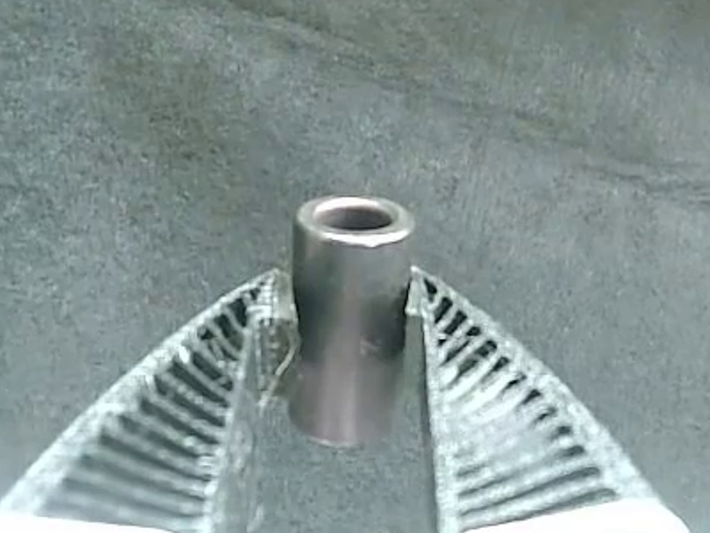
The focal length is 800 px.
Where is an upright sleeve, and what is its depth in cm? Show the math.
Location: (352, 343)
Edges: (339, 445), (355, 198)
Size in pixels = √((355 - 339)² + (445 - 198)²) = 248 px
Actual size ≈ 3.9 cm
Depth = focal length · actual size / size in pixels = 800 · 3.9 / 248 = 12.6 cm
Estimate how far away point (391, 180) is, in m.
0.252
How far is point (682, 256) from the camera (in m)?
0.266
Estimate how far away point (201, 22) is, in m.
0.254
